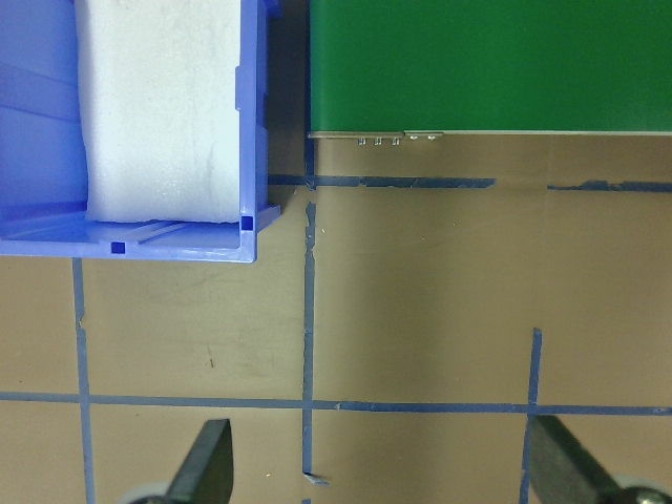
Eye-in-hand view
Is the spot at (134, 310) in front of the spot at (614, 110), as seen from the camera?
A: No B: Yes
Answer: A: No
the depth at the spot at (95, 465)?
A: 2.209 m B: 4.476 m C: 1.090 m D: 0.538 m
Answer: D: 0.538 m
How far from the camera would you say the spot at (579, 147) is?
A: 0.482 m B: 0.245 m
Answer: A: 0.482 m
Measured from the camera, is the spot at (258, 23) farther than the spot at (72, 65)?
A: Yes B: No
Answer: B: No
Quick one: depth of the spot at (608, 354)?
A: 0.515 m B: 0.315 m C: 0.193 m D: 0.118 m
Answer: A: 0.515 m
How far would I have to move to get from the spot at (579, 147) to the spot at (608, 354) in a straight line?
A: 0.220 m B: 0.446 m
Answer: A: 0.220 m
